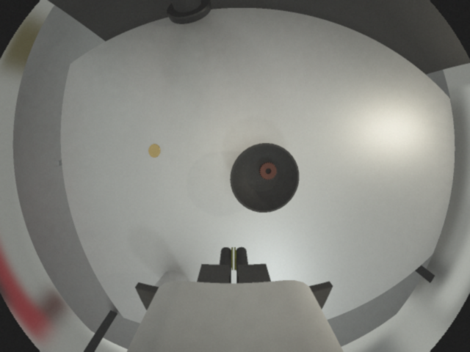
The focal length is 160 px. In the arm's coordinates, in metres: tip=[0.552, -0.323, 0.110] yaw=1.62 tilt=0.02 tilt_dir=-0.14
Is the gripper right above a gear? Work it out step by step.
Gear: pixel (271, 172)
Going straight down, the gripper lands at: (233, 204)
Gap right in the picture ≈ 0.057 m
Gap up in the picture ≈ 0.054 m
Picture right, in the arm's axes = (cos(yaw), sin(yaw)) = (cos(1.62), sin(1.62)) = (-0.049, 0.999)
Picture up, in the arm's axes = (-sin(yaw), cos(yaw)) = (-0.999, -0.049)
Move = gap right · picture right + gap up · picture up = 0.057 · (-0.049, 0.999) + 0.054 · (-0.999, -0.049) = (-0.057, 0.054) m
Target = tip + move = (0.552, -0.323) + (-0.057, 0.054) = (0.495, -0.269) m
Distance to move = √((-0.057)² + 0.054²) = 0.079 m
Lined up (within 0.02 m)? 0.079 ≥ 0.02, so no
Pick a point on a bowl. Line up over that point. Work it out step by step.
Bowl: pixel (261, 188)
Going straight down, the gripper lands at: (233, 204)
Gap right in the picture ≈ 0.043 m
Gap up in the picture ≈ 0.028 m
Picture right, in the arm's axes = (cos(yaw), sin(yaw)) = (cos(1.62), sin(1.62)) = (-0.049, 0.999)
Picture up, in the arm's axes = (-sin(yaw), cos(yaw)) = (-0.999, -0.049)
Move = gap right · picture right + gap up · picture up = 0.043 · (-0.049, 0.999) + 0.028 · (-0.999, -0.049) = (-0.030, 0.042) m
Target = tip + move = (0.552, -0.323) + (-0.030, 0.042) = (0.522, -0.281) m
Distance to move = √((-0.030)² + 0.042²) = 0.052 m
Lined up before the move (within 0.02 m)? 0.052 ≥ 0.02, so no
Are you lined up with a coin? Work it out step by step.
Coin: pixel (154, 150)
Going straight down, the gripper lands at: (233, 204)
Gap right in the picture ≈ -0.132 m
Gap up in the picture ≈ 0.091 m
Picture right, in the arm's axes = (cos(yaw), sin(yaw)) = (cos(1.62), sin(1.62)) = (-0.049, 0.999)
Picture up, in the arm's axes = (-sin(yaw), cos(yaw)) = (-0.999, -0.049)
Move = gap right · picture right + gap up · picture up = -0.132 · (-0.049, 0.999) + 0.091 · (-0.999, -0.049) = (-0.084, -0.136) m
Target = tip + move = (0.552, -0.323) + (-0.084, -0.136) = (0.468, -0.459) m
Distance to move = √((-0.084)² + (-0.136)²) = 0.160 m
Lined up (within 0.02 m)? 0.160 ≥ 0.02, so no
